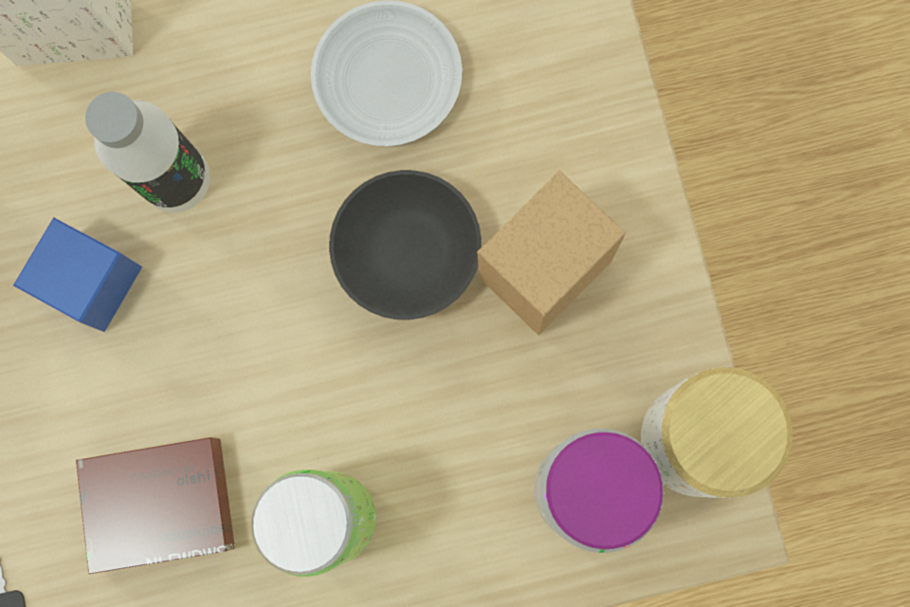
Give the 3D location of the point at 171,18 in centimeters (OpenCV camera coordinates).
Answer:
(-19.9, -20.0, 84.8)

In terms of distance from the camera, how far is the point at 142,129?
0.708 metres

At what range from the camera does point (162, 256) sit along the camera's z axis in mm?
823

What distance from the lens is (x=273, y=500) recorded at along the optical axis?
669 mm

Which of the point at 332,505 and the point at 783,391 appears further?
the point at 783,391

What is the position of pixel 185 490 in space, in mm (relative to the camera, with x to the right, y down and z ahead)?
(-172, 119, 771)

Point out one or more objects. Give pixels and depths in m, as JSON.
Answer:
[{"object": "bottle", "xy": [147, 152], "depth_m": 0.718}, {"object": "can", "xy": [718, 433], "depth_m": 0.683}]

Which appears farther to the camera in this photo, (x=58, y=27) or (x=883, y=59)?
(x=883, y=59)

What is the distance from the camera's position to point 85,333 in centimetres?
81.7

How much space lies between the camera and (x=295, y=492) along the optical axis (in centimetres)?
66.9

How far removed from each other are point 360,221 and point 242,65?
5.63 inches

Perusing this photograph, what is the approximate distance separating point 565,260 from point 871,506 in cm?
99.3

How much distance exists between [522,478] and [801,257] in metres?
0.921

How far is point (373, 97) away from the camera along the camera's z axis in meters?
0.830

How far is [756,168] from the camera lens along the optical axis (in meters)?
1.617

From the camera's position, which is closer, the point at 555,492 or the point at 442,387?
the point at 555,492

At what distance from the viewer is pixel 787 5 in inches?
64.94

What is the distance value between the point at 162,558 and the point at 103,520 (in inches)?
1.78
